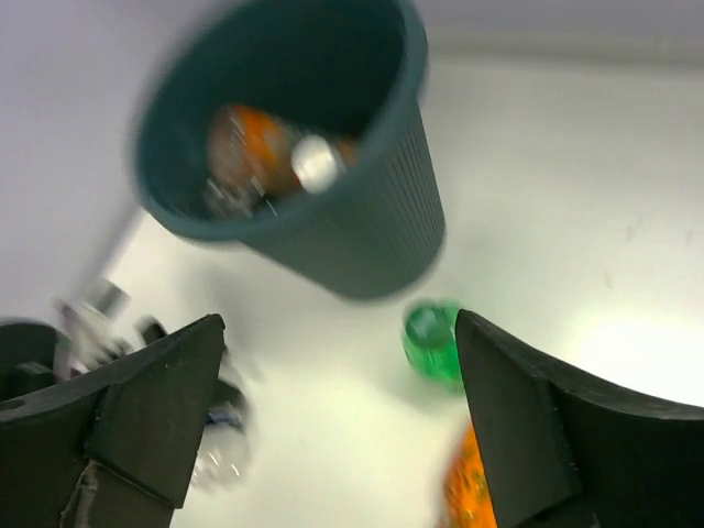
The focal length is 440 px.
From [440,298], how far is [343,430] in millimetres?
164

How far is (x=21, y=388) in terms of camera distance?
284 mm

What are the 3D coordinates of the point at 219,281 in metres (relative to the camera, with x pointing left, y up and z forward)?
(0.174, -0.018, 0.562)

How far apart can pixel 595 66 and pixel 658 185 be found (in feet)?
0.524

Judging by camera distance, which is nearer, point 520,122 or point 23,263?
point 520,122

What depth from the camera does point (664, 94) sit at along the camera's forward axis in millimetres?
432

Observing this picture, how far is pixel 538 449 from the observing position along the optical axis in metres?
0.084

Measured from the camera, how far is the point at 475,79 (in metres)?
0.525

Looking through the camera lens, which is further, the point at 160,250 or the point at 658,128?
the point at 160,250

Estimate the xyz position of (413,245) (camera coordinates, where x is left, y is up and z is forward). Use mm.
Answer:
(-52, 19, 383)

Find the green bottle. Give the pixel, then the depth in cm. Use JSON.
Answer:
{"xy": [432, 340], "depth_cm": 28.3}

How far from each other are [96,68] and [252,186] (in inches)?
15.94

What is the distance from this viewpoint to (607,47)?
1.556 ft

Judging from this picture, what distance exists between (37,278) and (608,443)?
0.727 metres

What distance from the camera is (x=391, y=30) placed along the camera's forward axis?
0.310m

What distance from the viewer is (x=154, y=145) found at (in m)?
0.329

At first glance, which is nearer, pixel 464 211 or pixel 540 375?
pixel 540 375

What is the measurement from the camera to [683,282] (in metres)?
0.368
